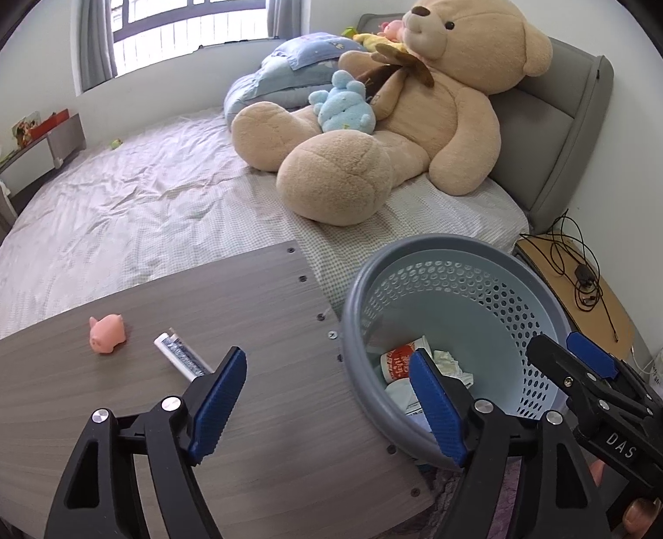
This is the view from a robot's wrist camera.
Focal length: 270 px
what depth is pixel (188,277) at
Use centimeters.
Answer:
27.6 cm
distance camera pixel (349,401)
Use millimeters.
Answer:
199 mm
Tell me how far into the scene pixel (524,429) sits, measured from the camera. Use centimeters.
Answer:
5.9 cm
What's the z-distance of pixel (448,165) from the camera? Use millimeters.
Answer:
631 mm
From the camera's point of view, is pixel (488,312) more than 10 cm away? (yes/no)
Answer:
yes
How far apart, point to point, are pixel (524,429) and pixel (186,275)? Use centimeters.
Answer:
32.2 cm
